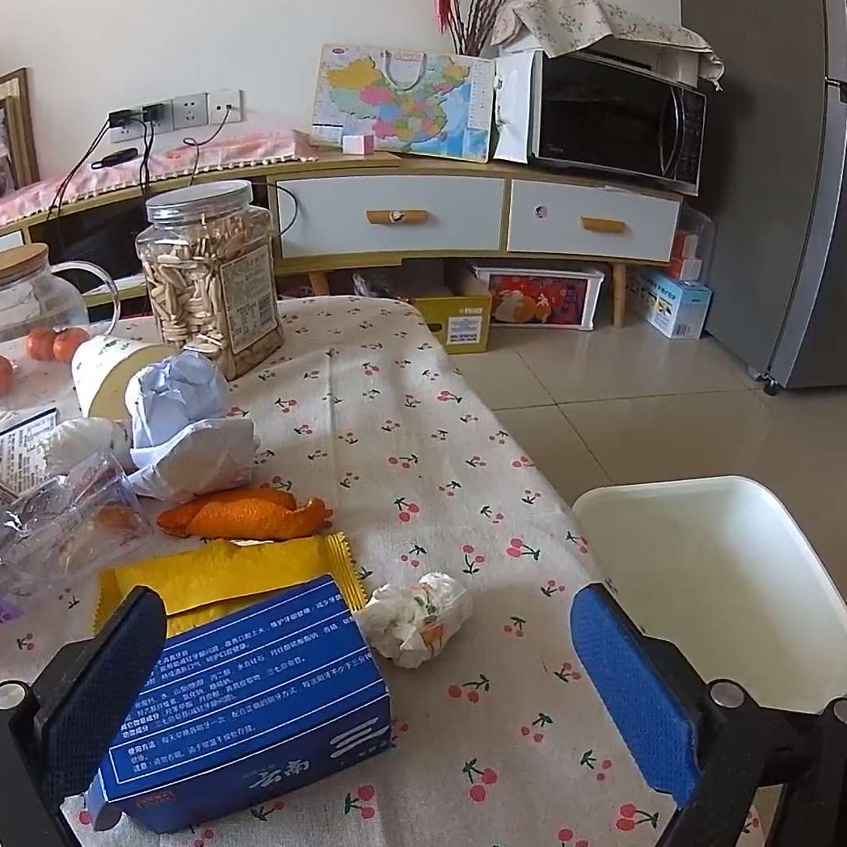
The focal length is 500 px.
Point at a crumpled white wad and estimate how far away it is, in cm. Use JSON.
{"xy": [416, 617], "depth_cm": 19.2}
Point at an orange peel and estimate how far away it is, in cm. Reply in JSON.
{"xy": [242, 516], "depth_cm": 25.0}
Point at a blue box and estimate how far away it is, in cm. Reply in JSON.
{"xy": [242, 702], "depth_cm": 14.8}
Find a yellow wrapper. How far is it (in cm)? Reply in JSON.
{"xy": [226, 573], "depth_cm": 22.6}
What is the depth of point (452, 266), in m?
1.178
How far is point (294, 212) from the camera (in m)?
0.906
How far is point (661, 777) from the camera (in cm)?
6.0
